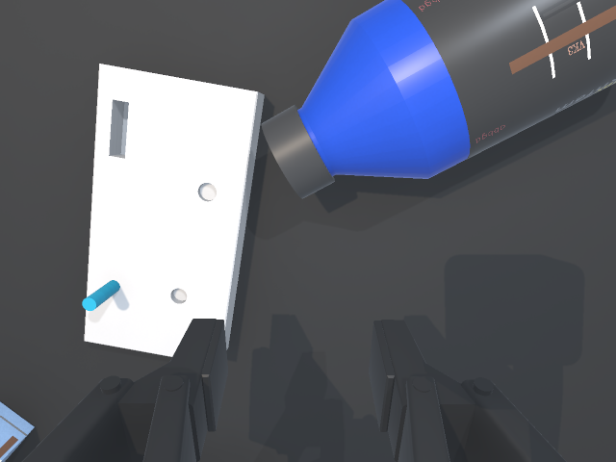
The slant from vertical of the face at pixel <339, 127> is 59°.
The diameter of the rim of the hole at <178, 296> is 0.007 m.
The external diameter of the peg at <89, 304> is 0.005 m.
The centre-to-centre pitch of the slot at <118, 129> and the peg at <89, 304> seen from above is 0.065 m.
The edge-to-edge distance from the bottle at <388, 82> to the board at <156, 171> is 0.008 m.
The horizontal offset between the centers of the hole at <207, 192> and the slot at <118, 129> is 0.041 m.
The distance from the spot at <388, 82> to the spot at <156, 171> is 0.097 m.
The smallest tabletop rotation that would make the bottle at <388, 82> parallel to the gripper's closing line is 29°.
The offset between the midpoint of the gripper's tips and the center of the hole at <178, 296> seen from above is 0.053 m.
